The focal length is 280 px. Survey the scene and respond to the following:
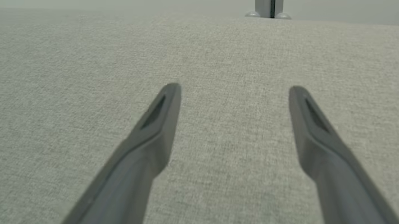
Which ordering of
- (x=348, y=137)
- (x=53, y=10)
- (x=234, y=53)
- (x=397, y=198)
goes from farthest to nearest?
(x=53, y=10) → (x=234, y=53) → (x=348, y=137) → (x=397, y=198)

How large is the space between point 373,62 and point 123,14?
1.043 feet

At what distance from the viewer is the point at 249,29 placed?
30.2 centimetres

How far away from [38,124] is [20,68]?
0.10 m

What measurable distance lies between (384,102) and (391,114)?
1.3 centimetres

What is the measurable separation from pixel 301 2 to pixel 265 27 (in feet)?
1.06

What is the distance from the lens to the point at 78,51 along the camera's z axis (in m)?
0.29

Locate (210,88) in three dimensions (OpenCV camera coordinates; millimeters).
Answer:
(9, -18, 216)

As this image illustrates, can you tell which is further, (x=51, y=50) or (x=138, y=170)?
(x=51, y=50)

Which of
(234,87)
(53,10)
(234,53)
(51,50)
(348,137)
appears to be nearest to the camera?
(348,137)

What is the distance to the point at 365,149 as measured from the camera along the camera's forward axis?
0.16 metres

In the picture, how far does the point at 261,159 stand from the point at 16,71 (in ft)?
0.79

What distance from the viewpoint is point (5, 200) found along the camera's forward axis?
0.17 metres

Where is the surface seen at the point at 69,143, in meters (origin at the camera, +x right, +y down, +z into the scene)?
(-0.083, 0.020, 0.194)

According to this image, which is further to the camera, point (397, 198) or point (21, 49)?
point (21, 49)

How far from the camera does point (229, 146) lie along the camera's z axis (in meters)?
0.17

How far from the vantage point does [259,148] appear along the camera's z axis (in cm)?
16.8

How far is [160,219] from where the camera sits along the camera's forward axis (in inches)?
5.83

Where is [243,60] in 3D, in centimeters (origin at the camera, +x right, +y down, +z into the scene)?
(3.9, -4.6, 24.2)

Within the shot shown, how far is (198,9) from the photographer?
2.142ft

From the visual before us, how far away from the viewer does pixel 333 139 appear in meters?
0.08

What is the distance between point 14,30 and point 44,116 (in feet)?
0.70
